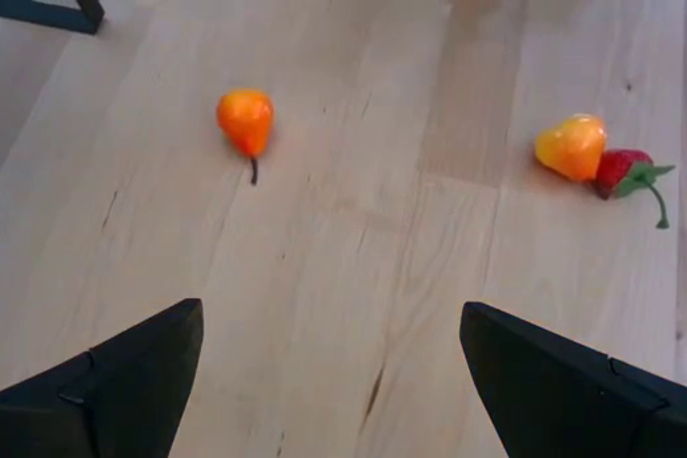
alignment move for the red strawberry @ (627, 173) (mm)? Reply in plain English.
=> Needs 163 mm to the right and 15 mm up to point at the red strawberry @ (627, 173).
